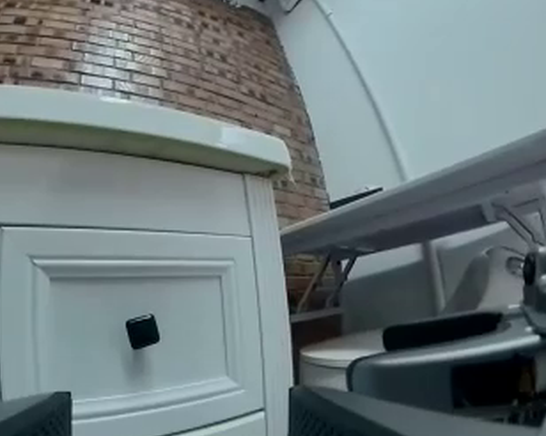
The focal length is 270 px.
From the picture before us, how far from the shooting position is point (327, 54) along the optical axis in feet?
4.390

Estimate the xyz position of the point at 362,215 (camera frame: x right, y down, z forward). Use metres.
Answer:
(0.182, -0.007, 0.574)

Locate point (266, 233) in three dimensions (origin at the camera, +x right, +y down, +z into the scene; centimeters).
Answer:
(-0.8, 2.0, 37.1)

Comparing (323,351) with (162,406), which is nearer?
(162,406)

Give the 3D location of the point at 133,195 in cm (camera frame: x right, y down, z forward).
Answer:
(-14.7, -2.7, 26.2)

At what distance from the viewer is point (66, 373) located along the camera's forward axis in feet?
0.537

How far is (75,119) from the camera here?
0.209 m

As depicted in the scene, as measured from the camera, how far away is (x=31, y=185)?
0.624 feet

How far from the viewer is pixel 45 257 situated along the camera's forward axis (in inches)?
7.09

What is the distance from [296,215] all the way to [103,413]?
981 mm

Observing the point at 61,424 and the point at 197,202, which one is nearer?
the point at 61,424

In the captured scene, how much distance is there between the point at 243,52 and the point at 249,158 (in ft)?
3.903

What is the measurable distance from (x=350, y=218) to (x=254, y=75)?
0.971 m

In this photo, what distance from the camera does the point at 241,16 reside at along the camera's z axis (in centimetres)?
142.2

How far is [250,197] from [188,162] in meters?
0.097

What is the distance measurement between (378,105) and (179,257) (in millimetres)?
1152

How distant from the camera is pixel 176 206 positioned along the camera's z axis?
29.3 centimetres

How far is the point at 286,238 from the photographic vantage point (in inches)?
26.79

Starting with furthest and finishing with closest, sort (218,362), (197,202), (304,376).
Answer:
1. (304,376)
2. (197,202)
3. (218,362)

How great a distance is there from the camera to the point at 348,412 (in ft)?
0.222

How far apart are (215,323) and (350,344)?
555 millimetres

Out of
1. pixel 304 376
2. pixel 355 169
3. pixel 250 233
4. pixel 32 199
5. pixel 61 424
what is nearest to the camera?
pixel 61 424

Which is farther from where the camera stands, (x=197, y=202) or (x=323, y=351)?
(x=323, y=351)
